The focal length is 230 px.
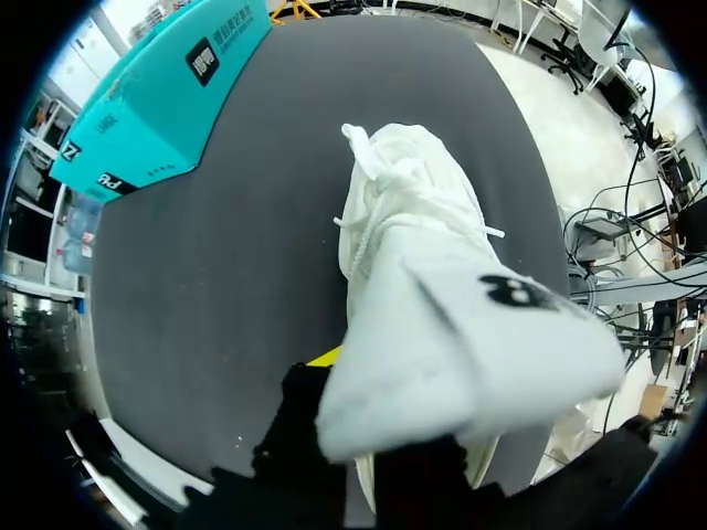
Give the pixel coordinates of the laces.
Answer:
(402, 181)

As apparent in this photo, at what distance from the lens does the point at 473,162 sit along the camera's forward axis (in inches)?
7.83

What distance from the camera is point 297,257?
0.606 ft

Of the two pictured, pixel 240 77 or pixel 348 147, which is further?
pixel 240 77

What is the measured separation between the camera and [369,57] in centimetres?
23.4

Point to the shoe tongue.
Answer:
(463, 352)

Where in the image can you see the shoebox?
(156, 99)

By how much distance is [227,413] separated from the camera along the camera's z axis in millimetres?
158

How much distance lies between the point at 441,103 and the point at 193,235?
306 mm

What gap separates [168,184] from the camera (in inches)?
8.05

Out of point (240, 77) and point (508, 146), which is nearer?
point (508, 146)

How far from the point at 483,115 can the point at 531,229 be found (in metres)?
0.146

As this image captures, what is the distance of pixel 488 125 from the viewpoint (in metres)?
0.210

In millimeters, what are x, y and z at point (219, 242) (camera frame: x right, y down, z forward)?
(-134, -14, 189)

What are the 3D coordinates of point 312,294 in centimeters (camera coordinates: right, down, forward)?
(-3.9, 2.9, 17.9)

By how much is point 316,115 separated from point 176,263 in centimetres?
21.7

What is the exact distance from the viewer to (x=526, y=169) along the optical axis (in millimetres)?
199

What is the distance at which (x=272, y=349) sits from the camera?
6.75 inches

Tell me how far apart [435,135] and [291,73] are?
0.213 metres
